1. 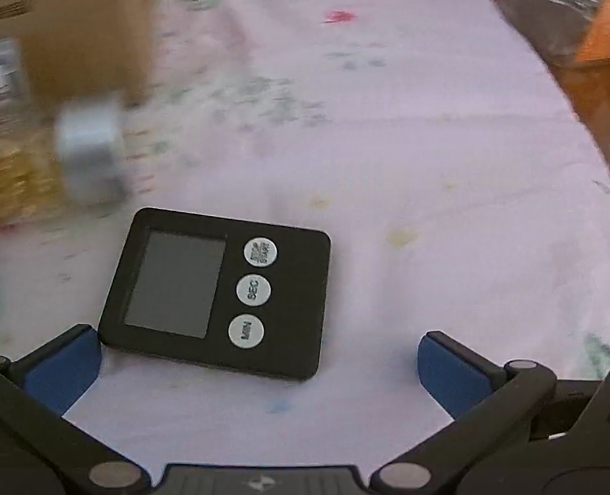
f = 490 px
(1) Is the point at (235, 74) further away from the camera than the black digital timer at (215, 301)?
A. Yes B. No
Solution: A.
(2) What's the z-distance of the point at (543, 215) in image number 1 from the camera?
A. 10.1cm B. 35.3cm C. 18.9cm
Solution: C.
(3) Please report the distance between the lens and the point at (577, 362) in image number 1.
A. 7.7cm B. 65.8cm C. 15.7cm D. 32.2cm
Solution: C.
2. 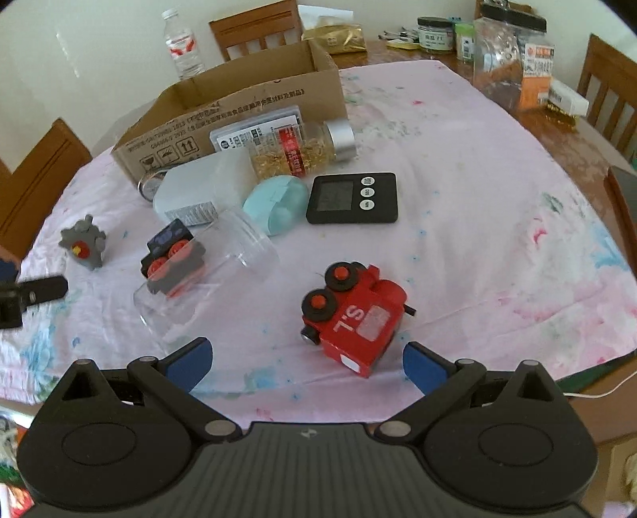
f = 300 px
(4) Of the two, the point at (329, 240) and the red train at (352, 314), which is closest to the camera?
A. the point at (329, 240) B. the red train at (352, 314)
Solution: B.
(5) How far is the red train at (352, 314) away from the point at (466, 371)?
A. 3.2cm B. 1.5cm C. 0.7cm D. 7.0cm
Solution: D.
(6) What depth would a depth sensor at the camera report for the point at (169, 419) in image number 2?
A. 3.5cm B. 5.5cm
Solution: B.
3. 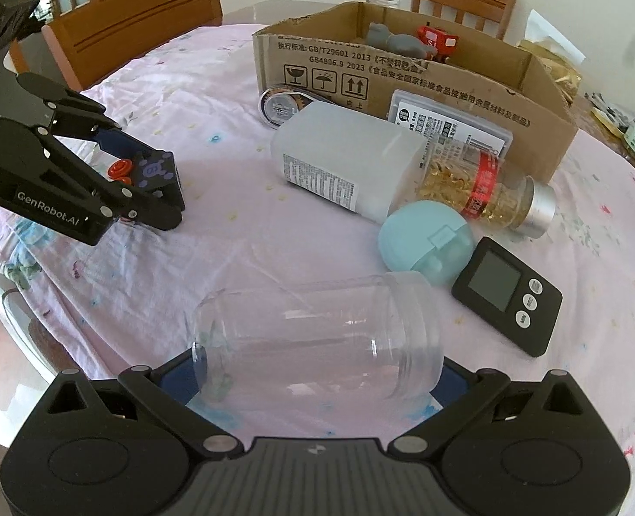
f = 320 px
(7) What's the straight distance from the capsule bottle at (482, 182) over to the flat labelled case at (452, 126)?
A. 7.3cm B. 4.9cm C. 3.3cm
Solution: B.
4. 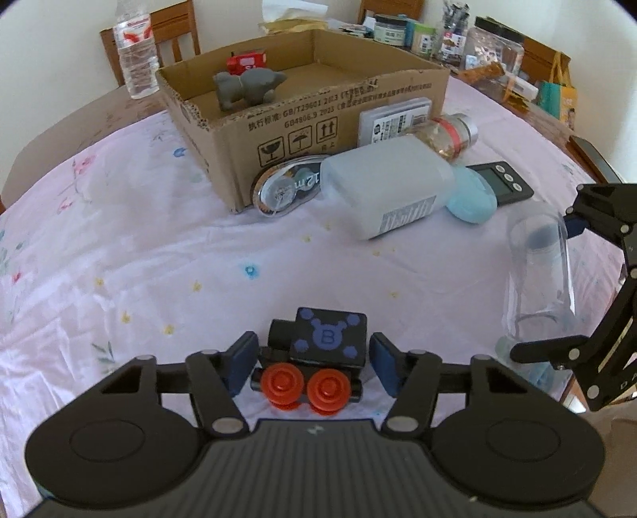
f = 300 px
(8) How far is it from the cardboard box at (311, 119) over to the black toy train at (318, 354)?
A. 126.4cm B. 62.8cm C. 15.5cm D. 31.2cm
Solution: C.
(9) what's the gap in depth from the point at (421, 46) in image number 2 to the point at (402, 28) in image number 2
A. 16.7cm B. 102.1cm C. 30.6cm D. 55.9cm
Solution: D.
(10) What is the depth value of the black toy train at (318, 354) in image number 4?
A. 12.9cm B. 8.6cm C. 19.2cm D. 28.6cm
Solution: A.
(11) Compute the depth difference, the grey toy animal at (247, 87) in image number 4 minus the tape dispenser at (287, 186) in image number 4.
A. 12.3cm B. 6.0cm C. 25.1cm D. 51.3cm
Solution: B.
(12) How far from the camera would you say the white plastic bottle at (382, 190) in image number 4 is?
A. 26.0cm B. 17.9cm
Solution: B.
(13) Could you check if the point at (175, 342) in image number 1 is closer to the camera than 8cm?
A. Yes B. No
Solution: B.
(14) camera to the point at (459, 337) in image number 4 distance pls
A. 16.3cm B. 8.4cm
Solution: A.
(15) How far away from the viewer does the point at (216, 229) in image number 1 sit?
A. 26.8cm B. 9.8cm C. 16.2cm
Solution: C.
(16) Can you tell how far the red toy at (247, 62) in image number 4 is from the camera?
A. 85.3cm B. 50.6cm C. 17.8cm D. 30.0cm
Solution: D.
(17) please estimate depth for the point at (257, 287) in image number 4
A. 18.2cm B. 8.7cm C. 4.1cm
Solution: A.
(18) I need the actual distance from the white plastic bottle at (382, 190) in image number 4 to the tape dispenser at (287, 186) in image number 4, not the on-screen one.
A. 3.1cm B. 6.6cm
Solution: B.
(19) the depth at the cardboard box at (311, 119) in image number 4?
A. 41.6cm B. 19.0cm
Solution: B.
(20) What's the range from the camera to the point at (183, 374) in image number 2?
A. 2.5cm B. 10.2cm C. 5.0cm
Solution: B.
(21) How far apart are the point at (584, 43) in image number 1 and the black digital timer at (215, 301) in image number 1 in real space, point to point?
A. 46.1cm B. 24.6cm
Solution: B.
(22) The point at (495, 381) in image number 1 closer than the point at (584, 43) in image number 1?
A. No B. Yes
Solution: B.
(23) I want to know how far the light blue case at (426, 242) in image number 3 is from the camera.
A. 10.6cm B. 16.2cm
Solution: B.
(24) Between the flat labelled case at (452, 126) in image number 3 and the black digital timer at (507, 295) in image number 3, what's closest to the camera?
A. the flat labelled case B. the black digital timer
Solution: B.
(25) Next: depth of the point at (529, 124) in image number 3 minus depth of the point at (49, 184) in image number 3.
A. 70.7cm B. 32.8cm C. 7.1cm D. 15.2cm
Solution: C.
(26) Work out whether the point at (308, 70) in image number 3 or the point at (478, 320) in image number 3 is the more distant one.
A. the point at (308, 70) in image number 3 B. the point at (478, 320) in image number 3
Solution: A.
